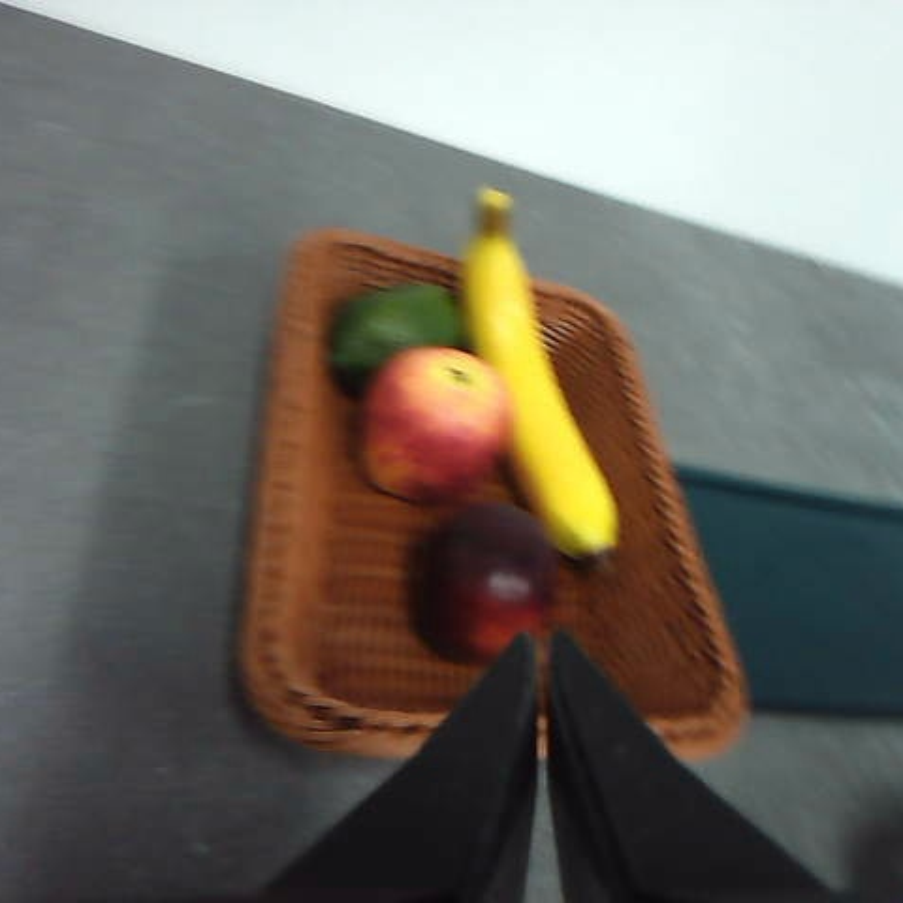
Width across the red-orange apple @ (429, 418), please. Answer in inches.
Around 2.6 inches
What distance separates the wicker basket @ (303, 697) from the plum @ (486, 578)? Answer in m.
Around 0.086 meters
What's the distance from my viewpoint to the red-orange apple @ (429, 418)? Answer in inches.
Around 14.6 inches
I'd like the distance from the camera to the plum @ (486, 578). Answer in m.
Around 0.332 meters
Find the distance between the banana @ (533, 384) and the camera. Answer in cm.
Around 44.0 centimeters
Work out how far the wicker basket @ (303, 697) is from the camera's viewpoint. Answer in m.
Around 0.271 meters
